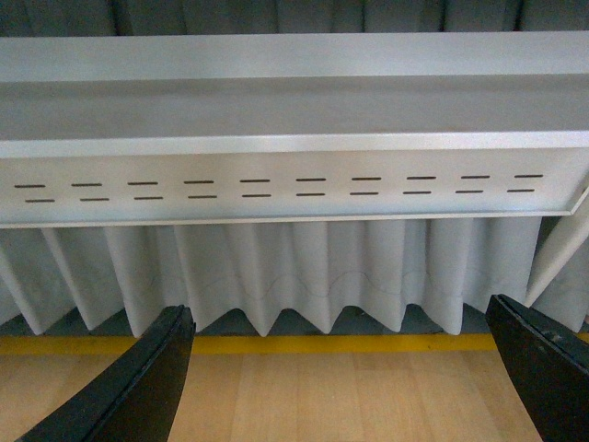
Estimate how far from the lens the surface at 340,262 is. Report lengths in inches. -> 30.8 inches
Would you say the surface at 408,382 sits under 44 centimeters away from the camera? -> No
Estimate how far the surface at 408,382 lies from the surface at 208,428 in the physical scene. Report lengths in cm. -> 39.5 centimeters
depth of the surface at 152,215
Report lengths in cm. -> 62.4 centimeters
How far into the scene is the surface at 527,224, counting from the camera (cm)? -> 66.8 centimeters
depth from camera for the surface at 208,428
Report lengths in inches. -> 25.9 inches
